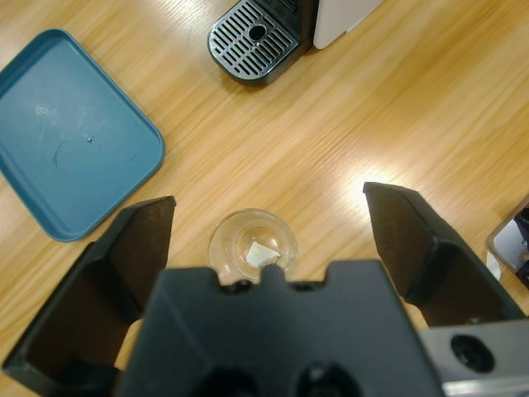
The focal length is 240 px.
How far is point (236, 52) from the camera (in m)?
0.257
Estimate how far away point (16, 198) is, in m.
0.282
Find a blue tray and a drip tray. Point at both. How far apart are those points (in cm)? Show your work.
Blue tray: at (79, 146), depth ≈ 28.3 cm
Drip tray: at (249, 43), depth ≈ 25.7 cm
Gap in the image plane ≈ 22.3 cm
Depth gap = 28.3 - 25.7 = 2.6 cm
Distance = sqrt(gap in the image plane^2 + depth gap^2) = sqrt(22.3^2 + 2.6^2) = 22.5 cm
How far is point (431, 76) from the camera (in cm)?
27.0
